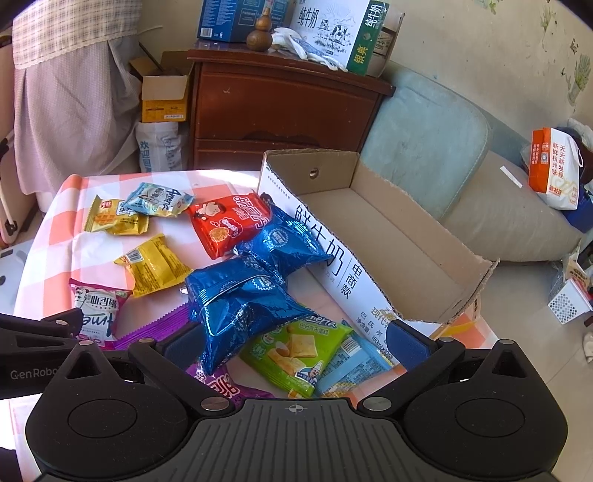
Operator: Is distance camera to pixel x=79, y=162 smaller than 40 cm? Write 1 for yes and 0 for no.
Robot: 0
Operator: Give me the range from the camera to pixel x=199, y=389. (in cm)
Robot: ~6.2 cm
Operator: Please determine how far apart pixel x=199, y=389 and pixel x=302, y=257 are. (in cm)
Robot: ~20.6 cm
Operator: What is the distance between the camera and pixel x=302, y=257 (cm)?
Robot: ~26.3 cm
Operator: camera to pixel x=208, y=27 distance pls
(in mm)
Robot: ~525 mm
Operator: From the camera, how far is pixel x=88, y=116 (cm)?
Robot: ~46.0 cm
